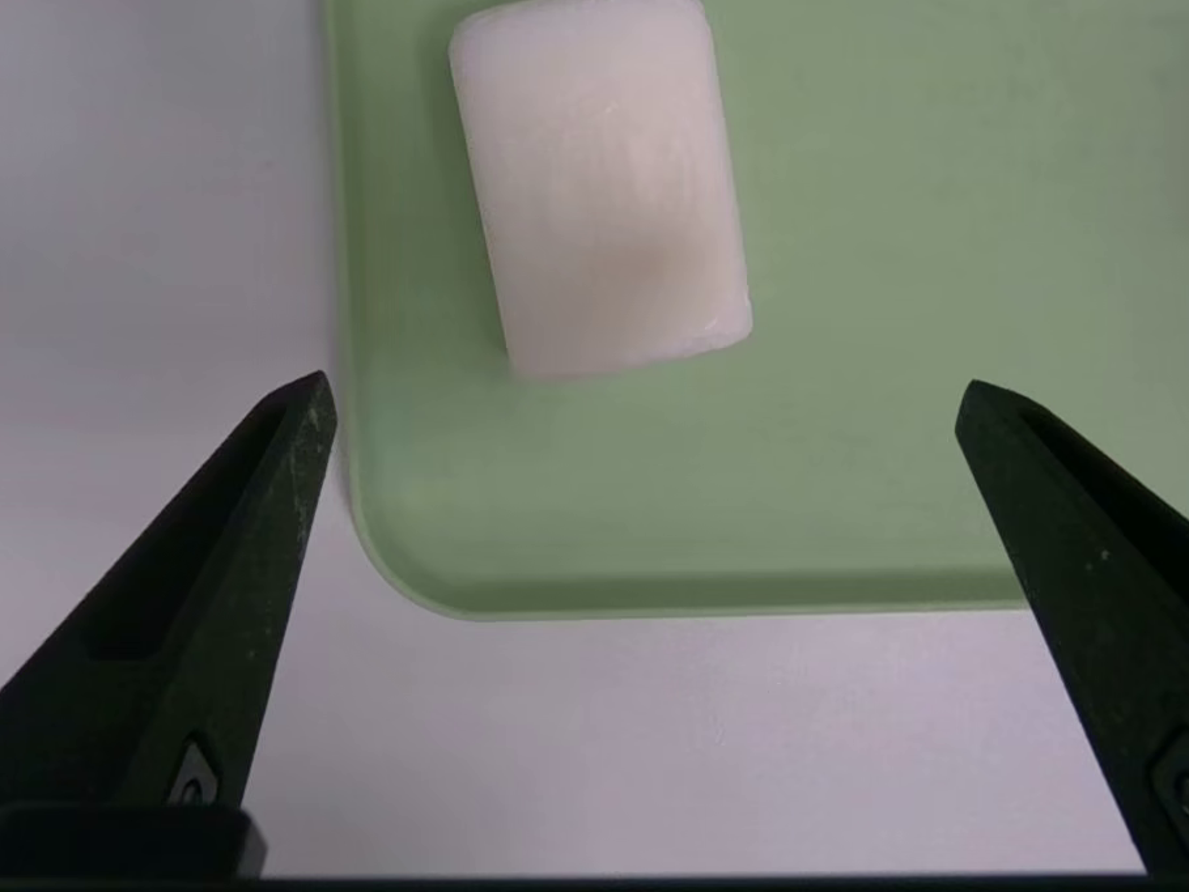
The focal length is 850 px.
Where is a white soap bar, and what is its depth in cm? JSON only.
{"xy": [598, 179], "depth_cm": 19.2}
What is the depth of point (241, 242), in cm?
22.0
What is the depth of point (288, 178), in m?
0.218
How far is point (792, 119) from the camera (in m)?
0.219
